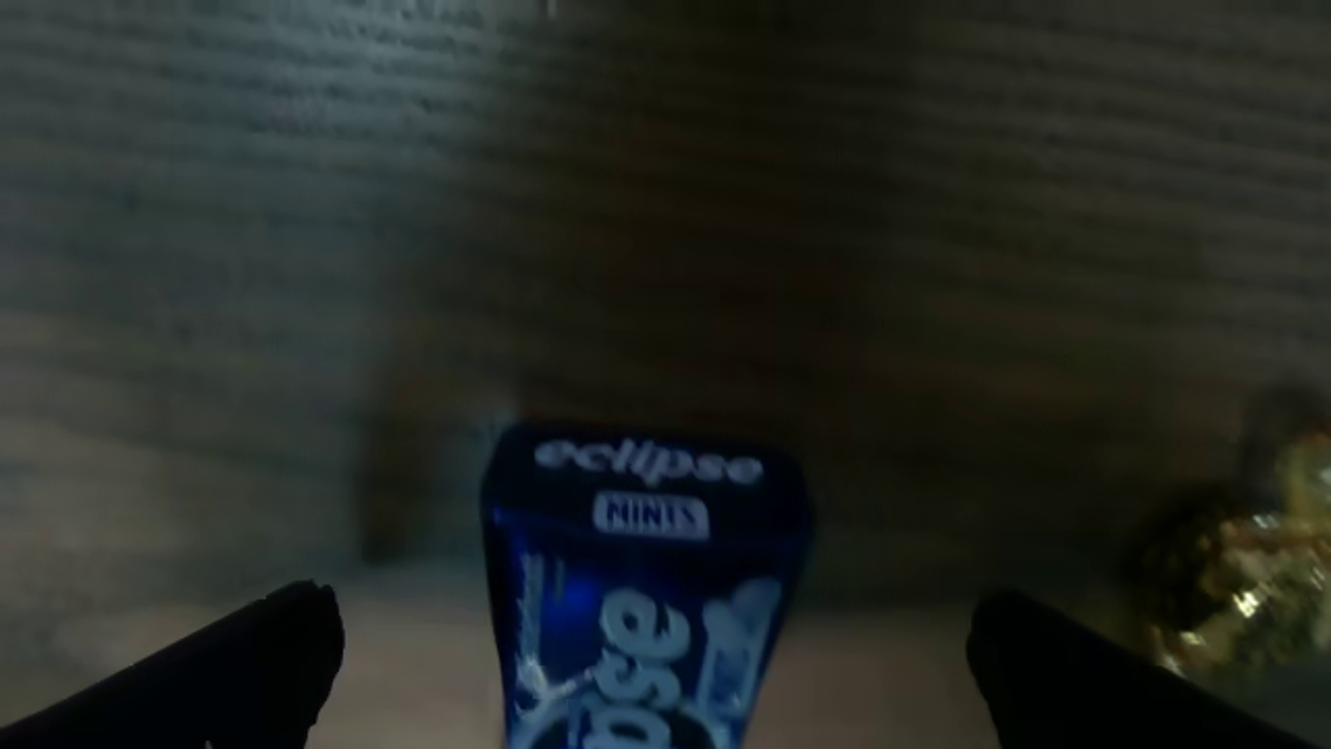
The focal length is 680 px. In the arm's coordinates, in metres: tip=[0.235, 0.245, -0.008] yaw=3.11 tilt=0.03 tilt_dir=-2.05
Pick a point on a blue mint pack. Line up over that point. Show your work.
Blue mint pack: at (641, 573)
Spot straight below the gripper: (664, 589)
Error right in the picture ~ -0.003 m
Error up in the picture ~ 0.020 m
Picture right, in the arm's axes = (cos(yaw), sin(yaw)) = (cos(3.11), sin(3.11)) = (-1.000, 0.032)
Picture up, in the arm's axes = (-sin(yaw), cos(yaw)) = (-0.032, -1.000)
Move = error right * picture right + error up * picture up = -0.003 * (-1.000, 0.032) + 0.020 * (-0.032, -1.000) = (0.002, -0.020) m
Target = tip + move = (0.235, 0.245) + (0.002, -0.020) = (0.237, 0.225) m
Length of the move = sqrt(0.002**2 + (-0.020)**2) = 0.02010 m
Lined up before moving (within 0.02 m)? 0.02010 >= 0.02, so no
